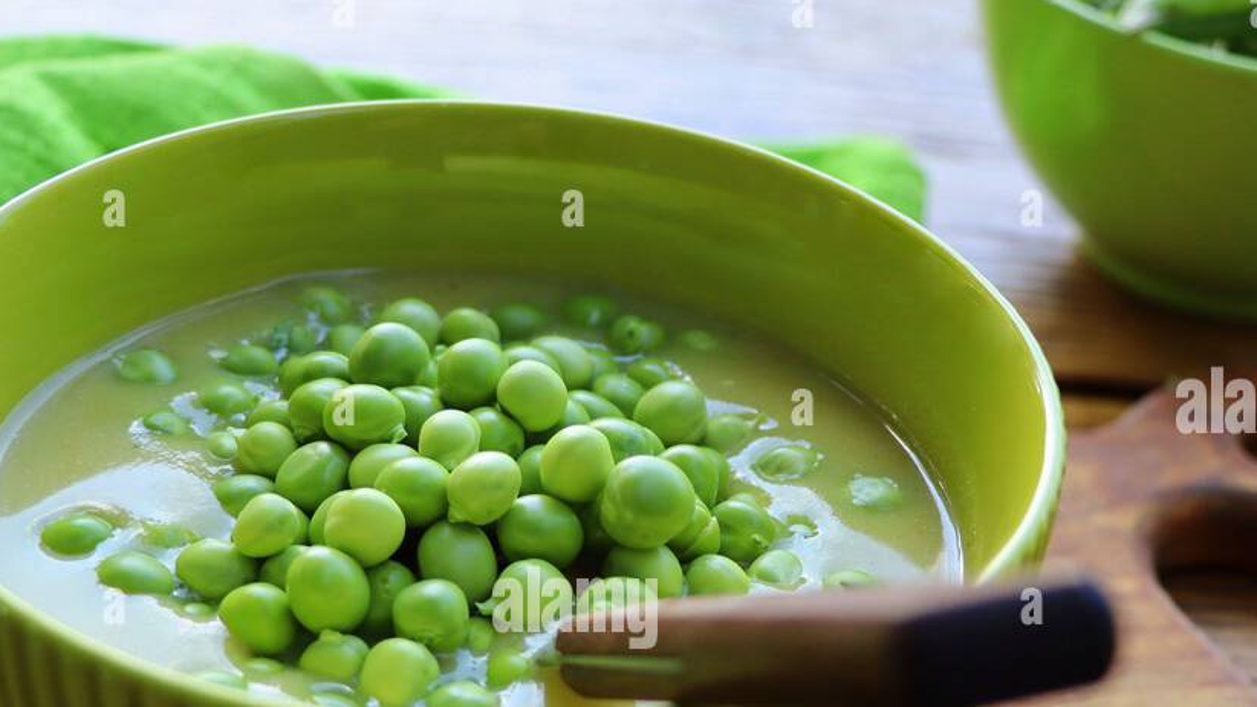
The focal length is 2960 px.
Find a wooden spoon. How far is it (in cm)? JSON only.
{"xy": [846, 648], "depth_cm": 30.9}
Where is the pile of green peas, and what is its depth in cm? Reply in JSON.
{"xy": [450, 495], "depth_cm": 38.5}
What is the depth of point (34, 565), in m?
0.40
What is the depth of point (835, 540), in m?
0.41
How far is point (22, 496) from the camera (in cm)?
41.0
